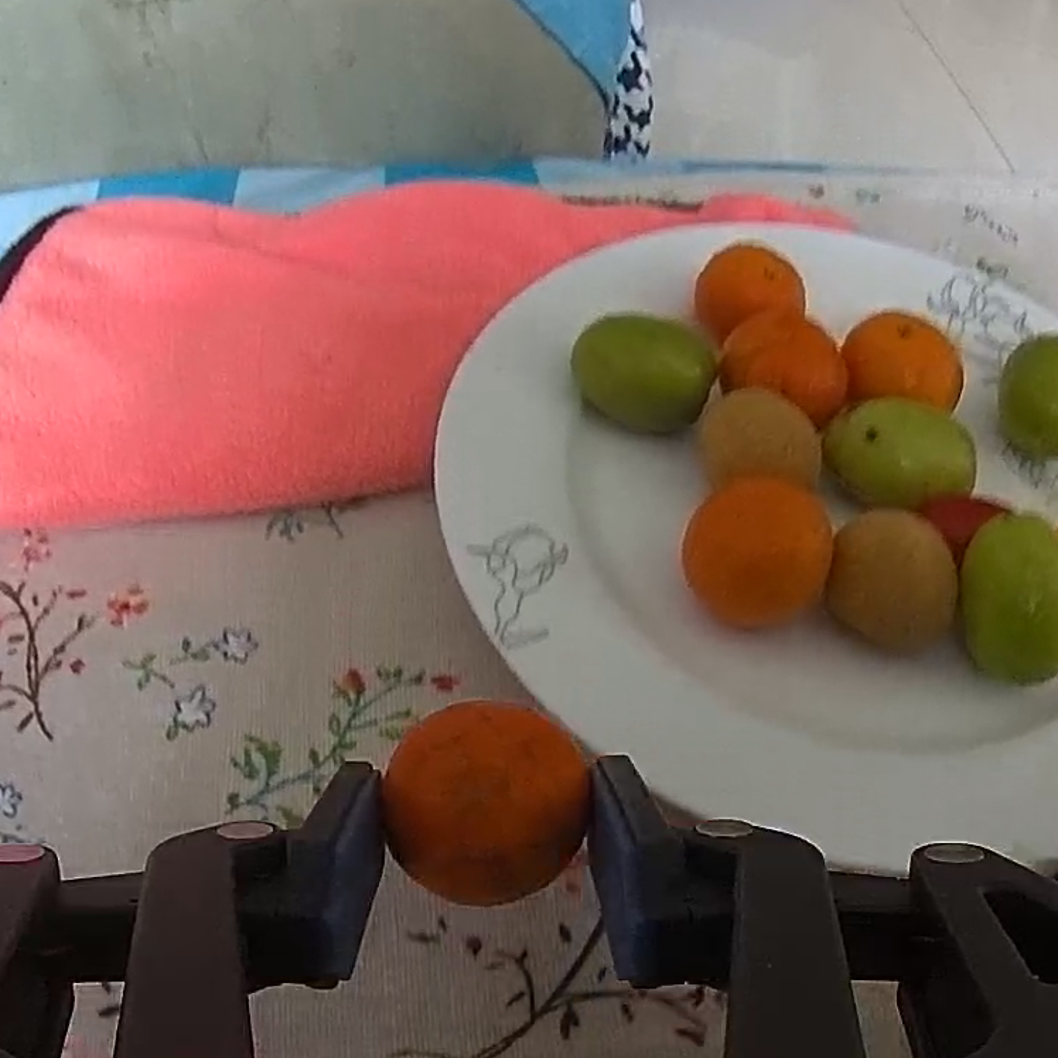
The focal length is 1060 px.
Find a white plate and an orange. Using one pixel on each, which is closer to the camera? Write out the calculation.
White plate: pixel (802, 730), depth ≈ 20.4 cm
Orange: pixel (480, 788), depth ≈ 13.6 cm
Comparison: 13.6 < 20.4
Answer: orange
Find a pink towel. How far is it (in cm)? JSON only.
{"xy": [157, 354], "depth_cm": 25.4}
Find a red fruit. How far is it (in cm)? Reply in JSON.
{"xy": [952, 514], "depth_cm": 22.4}
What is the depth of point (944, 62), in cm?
122.9
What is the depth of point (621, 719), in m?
0.197
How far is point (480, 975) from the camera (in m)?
0.179
